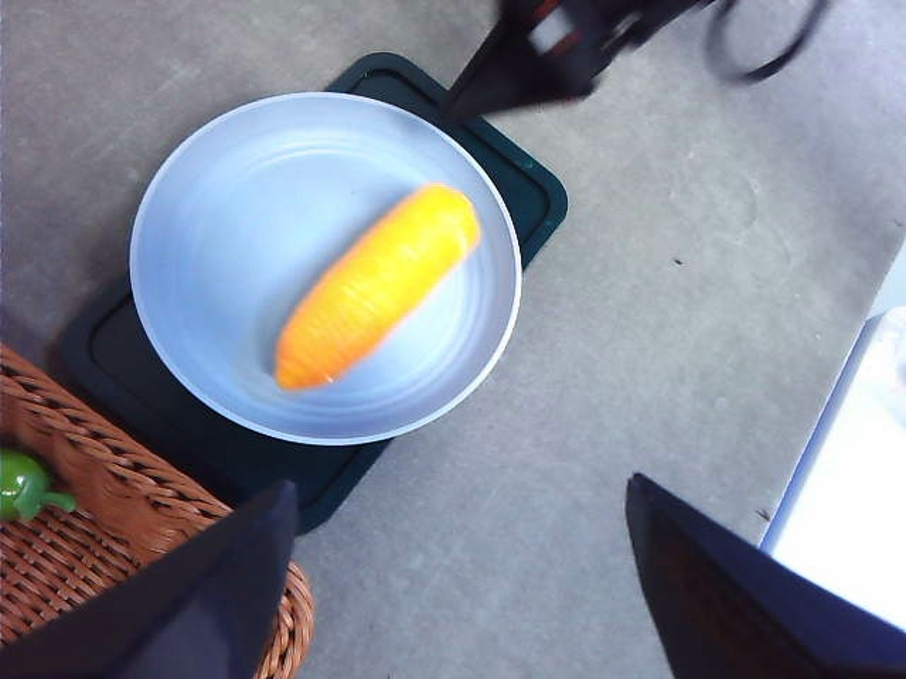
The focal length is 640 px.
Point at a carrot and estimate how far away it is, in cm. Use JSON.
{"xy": [388, 272], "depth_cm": 33.9}
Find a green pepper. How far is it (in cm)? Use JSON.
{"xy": [23, 477], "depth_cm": 27.3}
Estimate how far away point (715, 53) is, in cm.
48.6
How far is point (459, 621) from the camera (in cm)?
33.3
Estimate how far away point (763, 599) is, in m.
0.08
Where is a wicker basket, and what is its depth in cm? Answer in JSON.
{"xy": [143, 508], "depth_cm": 27.8}
